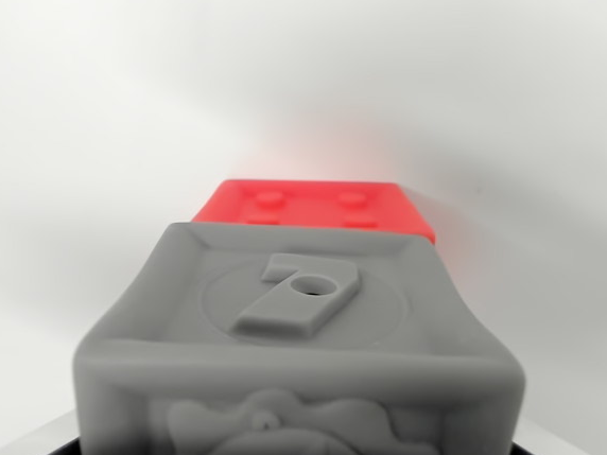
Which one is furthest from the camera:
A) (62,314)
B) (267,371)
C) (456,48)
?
(62,314)

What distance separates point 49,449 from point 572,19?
6.31 inches

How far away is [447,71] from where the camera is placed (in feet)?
0.506

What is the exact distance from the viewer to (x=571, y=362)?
0.179 metres

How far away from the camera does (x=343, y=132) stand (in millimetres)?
159

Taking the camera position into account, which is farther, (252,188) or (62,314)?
(62,314)

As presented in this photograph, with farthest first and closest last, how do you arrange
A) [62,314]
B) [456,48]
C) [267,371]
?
[62,314], [456,48], [267,371]

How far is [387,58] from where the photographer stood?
0.504ft

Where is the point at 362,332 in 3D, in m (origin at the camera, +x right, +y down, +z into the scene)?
(0.009, 0.016, 0.080)

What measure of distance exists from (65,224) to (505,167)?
0.135 metres

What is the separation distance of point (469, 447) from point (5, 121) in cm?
15.2

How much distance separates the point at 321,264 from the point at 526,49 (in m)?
0.101

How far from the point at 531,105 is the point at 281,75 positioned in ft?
0.238

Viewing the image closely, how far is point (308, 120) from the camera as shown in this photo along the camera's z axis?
0.520ft

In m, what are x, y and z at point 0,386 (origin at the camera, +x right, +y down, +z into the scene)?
(-0.103, 0.054, 0.184)

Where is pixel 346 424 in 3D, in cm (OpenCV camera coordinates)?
(0.6, 2.6, 7.0)

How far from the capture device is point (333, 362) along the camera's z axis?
6.8 cm

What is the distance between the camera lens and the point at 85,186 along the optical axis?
16.4cm

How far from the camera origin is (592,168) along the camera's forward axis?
0.161 m

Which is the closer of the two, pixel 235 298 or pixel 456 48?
pixel 235 298

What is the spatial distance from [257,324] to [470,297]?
0.113 metres

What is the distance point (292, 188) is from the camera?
156 mm

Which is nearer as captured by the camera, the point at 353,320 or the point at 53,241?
the point at 353,320
